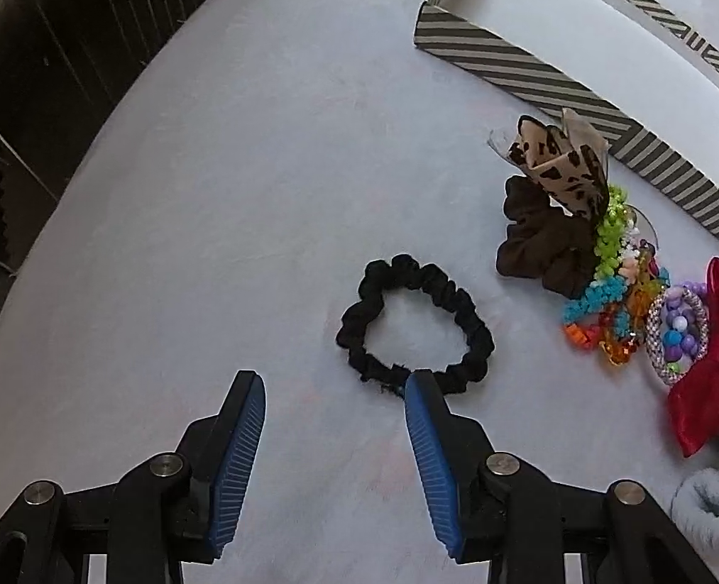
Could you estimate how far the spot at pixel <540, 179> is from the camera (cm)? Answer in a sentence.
The distance between the lens and the spot at pixel <540, 179> is 15.3 centimeters.
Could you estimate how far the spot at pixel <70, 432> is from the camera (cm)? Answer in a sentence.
The distance between the lens and the spot at pixel <70, 432> is 15.8 centimeters.
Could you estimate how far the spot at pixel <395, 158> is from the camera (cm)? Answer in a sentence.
The distance between the lens and the spot at pixel <395, 158> is 22.0 centimeters.
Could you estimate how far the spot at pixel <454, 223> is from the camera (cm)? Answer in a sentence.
The distance between the lens and the spot at pixel <454, 223> is 21.3 centimeters.
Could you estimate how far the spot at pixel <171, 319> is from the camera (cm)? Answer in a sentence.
The distance between the lens and the spot at pixel <171, 319> is 18.1 centimeters.
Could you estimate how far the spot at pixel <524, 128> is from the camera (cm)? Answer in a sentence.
The distance between the lens and the spot at pixel <524, 128> is 15.3 centimeters.
